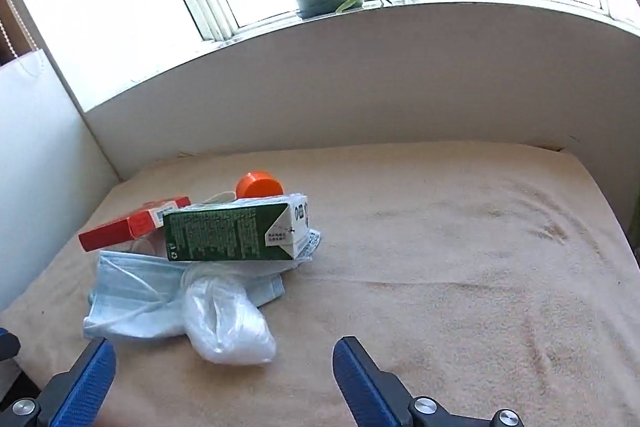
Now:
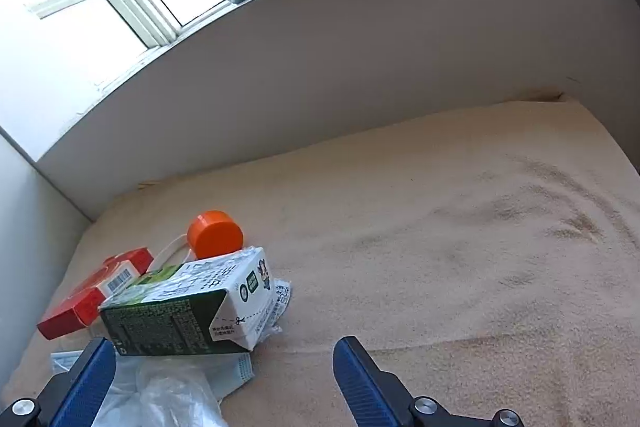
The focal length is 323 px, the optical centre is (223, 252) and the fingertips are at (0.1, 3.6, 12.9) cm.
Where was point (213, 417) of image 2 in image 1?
[251, 310]
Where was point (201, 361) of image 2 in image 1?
[247, 268]
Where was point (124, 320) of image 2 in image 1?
[187, 224]
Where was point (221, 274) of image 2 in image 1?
[279, 198]
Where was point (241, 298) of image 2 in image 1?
[295, 216]
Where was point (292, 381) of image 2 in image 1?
[317, 298]
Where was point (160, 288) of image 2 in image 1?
[224, 204]
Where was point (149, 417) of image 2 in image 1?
[191, 308]
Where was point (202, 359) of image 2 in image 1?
[248, 265]
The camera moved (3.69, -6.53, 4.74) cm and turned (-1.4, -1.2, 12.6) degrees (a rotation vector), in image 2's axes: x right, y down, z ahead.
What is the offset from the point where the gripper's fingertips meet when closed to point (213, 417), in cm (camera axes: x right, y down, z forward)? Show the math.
Same point in image 1: (251, 310)
Lens distortion: too large to triangulate
Depth ≈ 16.5 cm
Right of the camera ≈ -0.6 cm
Down from the camera ≈ 9.2 cm
From the fingertips = (right, down, depth) − fingertips = (-0.6, 9.2, 16.5) − (0.1, 3.6, 12.9) = (-0.7, 5.6, 3.6) cm
If I closed now, would that point be between the fingertips? no
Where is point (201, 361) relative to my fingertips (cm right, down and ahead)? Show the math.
Same point in image 1: (247, 268)
Lens distortion: small
Without the rotation = (247, 268) rotated by (1.4, 1.2, -12.6) degrees = (256, 254)
Disparity in y = 254 − 361 = -107 px
Pixels from centre = 254 − 252 = 2 px
Depth = (focal length × move down − pixels from centre × move ahead) / disparity = (323 × (-6.53) − 2 × 4.74) / (-107) = (-2109.19 − 9.48) / (-107) = -2118.67 / (-107) = 19.8 cm
Right of the camera ≈ -1.4 cm
Down from the camera ≈ 7.0 cm
From the fingertips = (right, down, depth) − fingertips = (-1.4, 7.0, 19.8) − (0.1, 3.6, 12.9) = (-1.5, 3.4, 6.9) cm
If I closed now, would that point be between the fingertips? no
